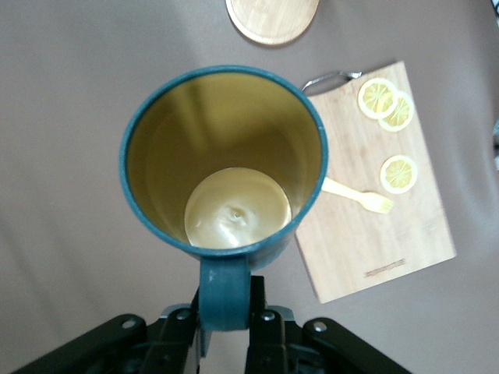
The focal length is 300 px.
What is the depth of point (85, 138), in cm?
46.8
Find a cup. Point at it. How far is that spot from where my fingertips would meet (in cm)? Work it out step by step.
Where the fingertips would meet: pixel (232, 304), depth ≈ 16.4 cm
Cup: pixel (228, 140), depth ≈ 17.8 cm
Forward = object depth - fingertip depth = 17.8 - 16.4 = 1.4 cm
Right of the fingertips ≈ -0.4 cm
Down from the fingertips ≈ -9.2 cm
Straight-line distance = sqrt(forward^2 + right^2 + down^2) = sqrt(1.4^2 + (-0.4)^2 + (-9.2)^2) = 9.3 cm
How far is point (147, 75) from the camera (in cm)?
45.9
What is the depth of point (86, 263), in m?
0.498
